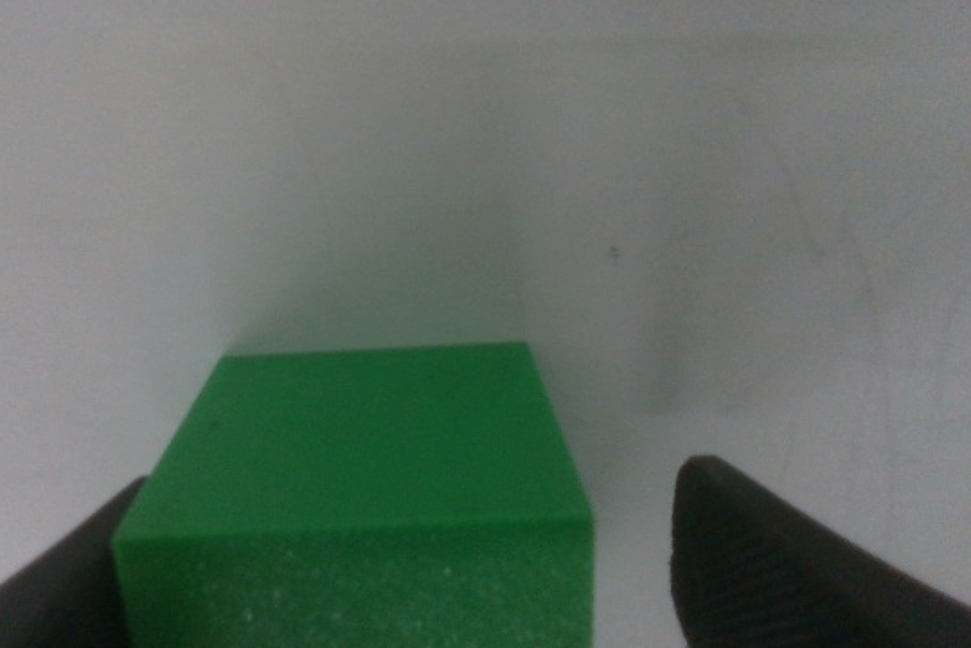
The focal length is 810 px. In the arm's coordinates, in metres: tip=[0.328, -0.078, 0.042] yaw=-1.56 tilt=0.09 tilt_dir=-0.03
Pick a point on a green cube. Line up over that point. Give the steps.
Green cube: pixel (371, 486)
Going straight down, the gripper lands at: (437, 468)
Error right in the image: about -0.009 m
Error up in the image: about 0.018 m, ignoring height (the point only appears below the landing spot because of the viewpoint)
Image right, in the arm's axes = (cos(yaw), sin(yaw)) = (cos(-1.56), sin(-1.56)) = (0.011, -1.000)
Image up, in the arm's axes = (-sin(yaw), cos(yaw)) = (1.000, 0.011)
Move = error right * image right + error up * image up = -0.009 * (0.011, -1.000) + 0.018 * (1.000, 0.011) = (0.018, 0.009) m
New position = tip + move = (0.328, -0.078) + (0.018, 0.009) = (0.346, -0.069) m
Distance to move = sqrt(0.018^2 + 0.009^2) = 0.02012 m
Already lined up (within 0.02 m)? 0.02012 >= 0.02, so no
